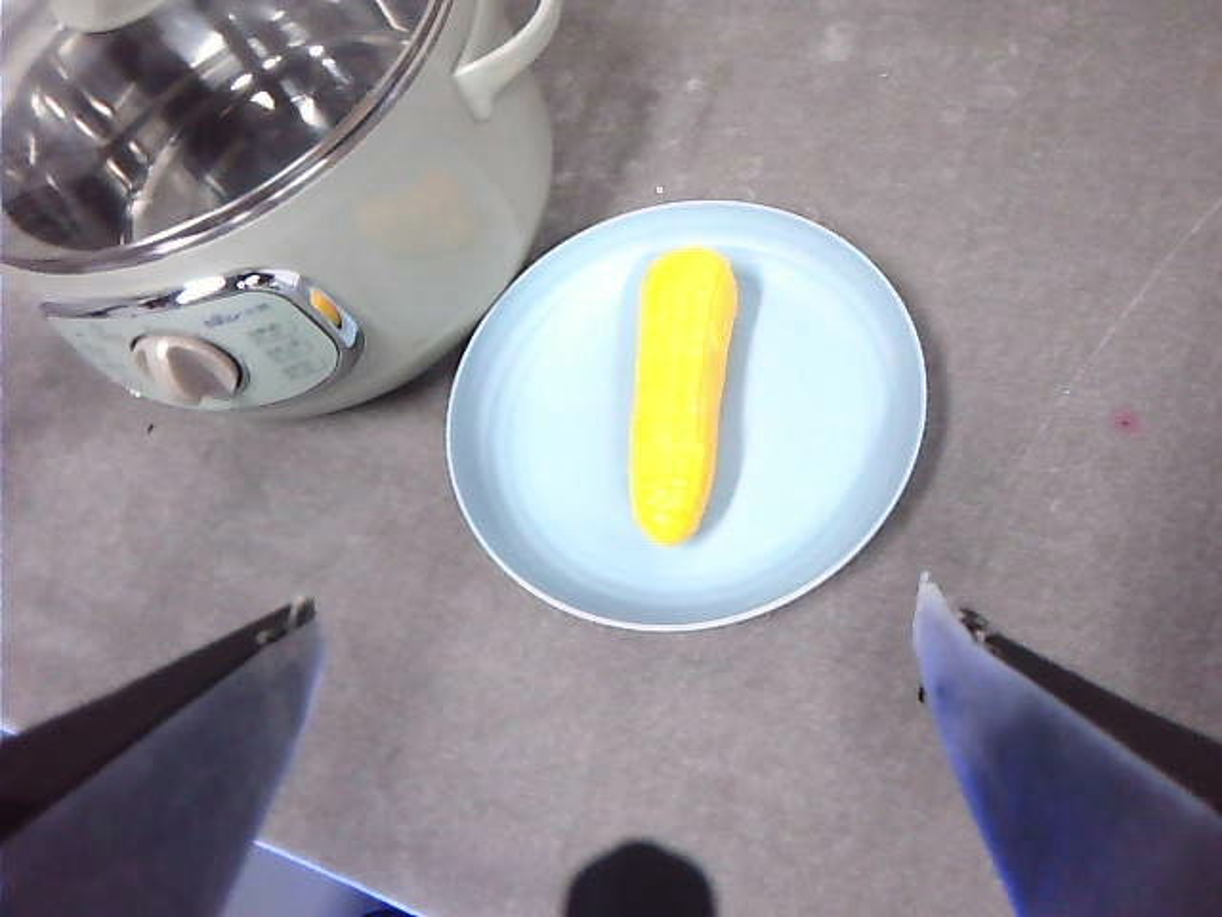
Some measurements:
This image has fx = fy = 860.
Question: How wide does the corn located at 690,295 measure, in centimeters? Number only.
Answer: 3.4

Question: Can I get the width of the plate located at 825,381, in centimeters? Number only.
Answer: 19.8

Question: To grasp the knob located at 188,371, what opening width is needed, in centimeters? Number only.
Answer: 4.2

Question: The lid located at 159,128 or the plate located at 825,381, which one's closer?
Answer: plate

